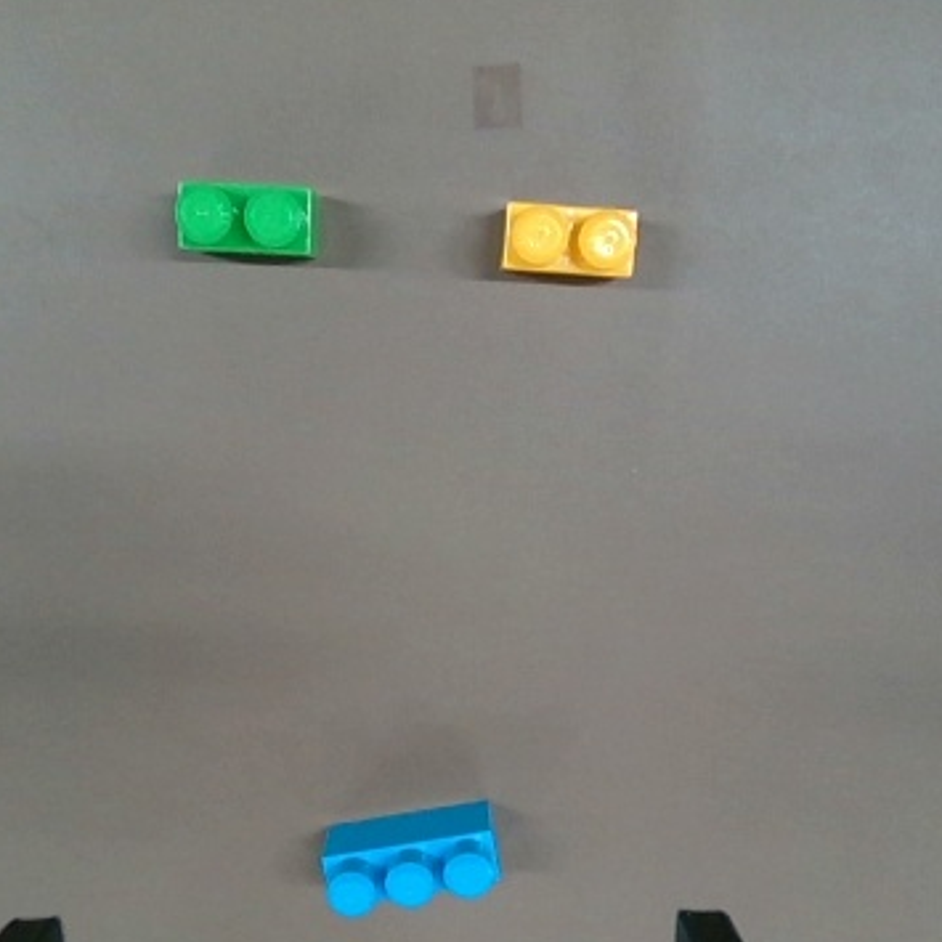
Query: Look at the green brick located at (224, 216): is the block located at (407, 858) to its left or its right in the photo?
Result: right
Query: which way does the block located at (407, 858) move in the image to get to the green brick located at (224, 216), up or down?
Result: up
